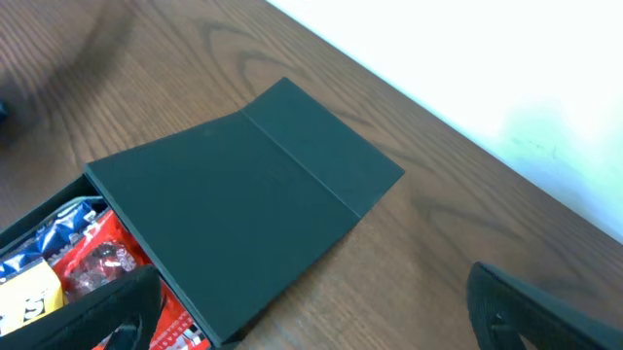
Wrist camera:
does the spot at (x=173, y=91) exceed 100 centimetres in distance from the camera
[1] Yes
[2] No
2
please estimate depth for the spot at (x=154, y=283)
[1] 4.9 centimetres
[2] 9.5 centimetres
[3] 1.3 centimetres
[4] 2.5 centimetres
2
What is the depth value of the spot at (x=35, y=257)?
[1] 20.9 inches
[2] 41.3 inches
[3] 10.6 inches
3
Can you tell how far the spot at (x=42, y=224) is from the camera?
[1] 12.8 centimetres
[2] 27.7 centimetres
2
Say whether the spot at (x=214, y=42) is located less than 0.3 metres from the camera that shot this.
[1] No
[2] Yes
1
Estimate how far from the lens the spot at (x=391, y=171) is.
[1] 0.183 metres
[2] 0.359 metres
2
